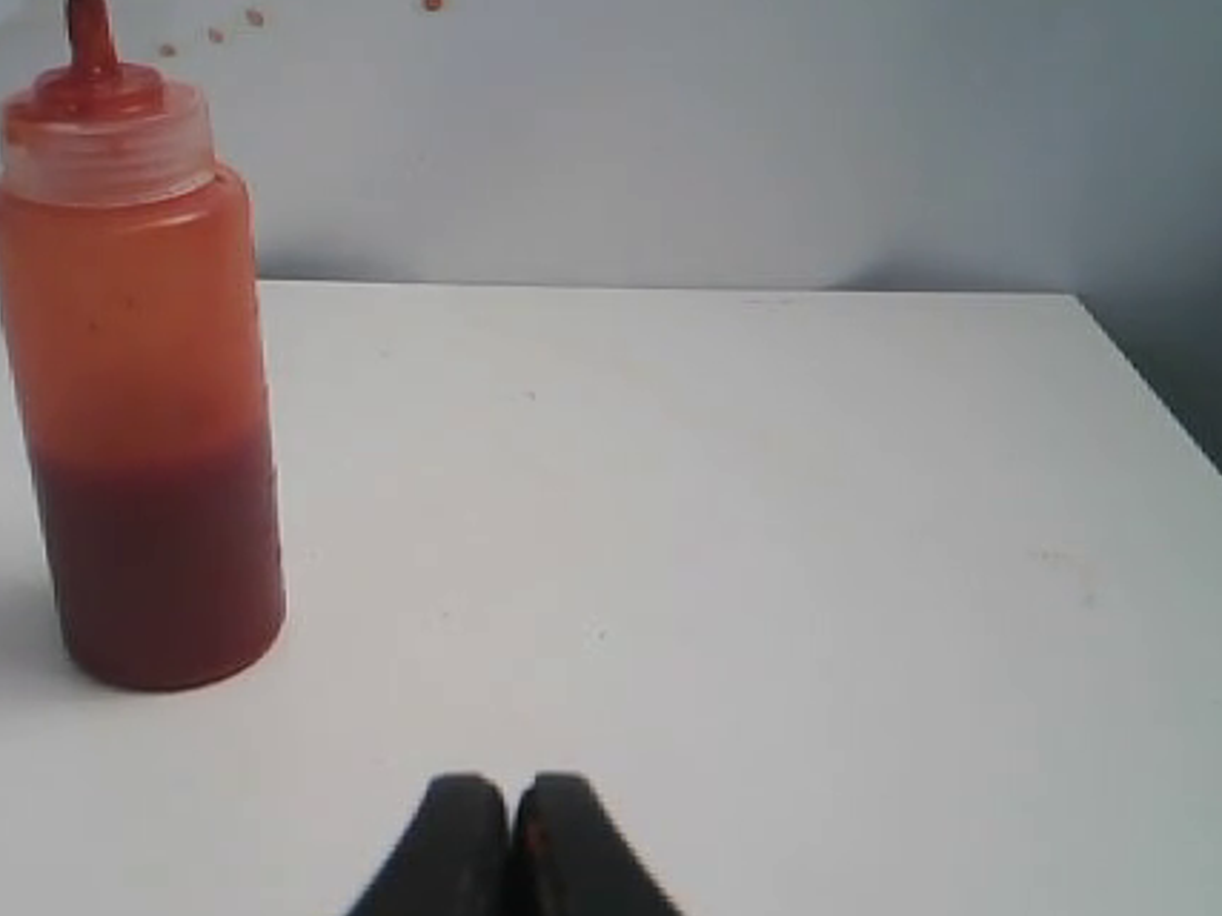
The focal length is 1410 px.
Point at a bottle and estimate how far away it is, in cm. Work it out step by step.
Pixel: (135, 359)
Edge pixels: (6, 341), (256, 291)
Size in pixels = √((256 − 6)² + (341 − 291)²) = 255 px
True size ≈ 7.0 cm
Distance from the camera = focal length × true size / size in pixels = 1410 × 7.0 / 255 = 38.7 cm
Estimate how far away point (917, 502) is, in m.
0.549
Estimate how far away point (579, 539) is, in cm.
52.1
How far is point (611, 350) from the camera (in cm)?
66.9
